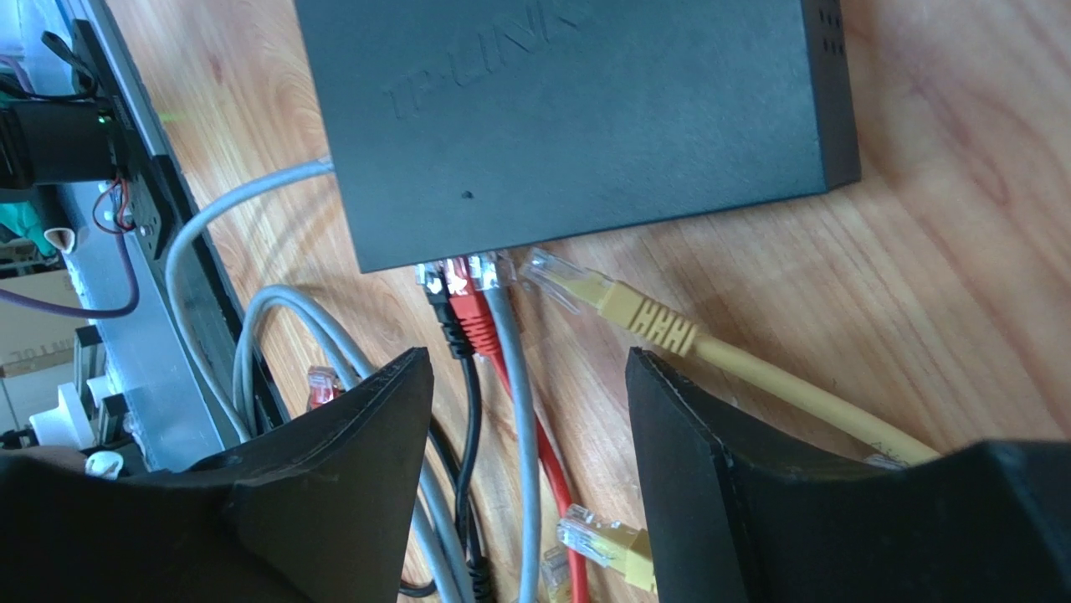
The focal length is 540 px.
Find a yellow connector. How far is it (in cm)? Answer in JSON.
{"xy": [612, 543], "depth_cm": 15.0}
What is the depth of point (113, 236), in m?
0.569
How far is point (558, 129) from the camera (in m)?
0.125
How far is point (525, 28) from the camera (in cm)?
12.4
